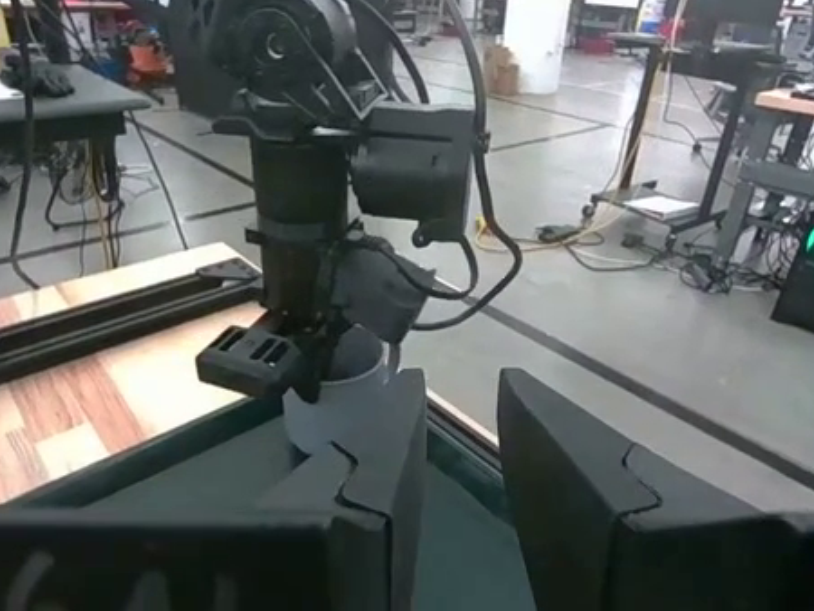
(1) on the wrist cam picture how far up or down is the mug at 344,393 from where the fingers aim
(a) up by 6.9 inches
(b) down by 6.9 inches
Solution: b
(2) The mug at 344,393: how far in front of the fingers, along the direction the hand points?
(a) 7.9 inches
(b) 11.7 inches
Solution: b
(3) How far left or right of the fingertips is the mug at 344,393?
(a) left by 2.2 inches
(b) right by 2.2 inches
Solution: a
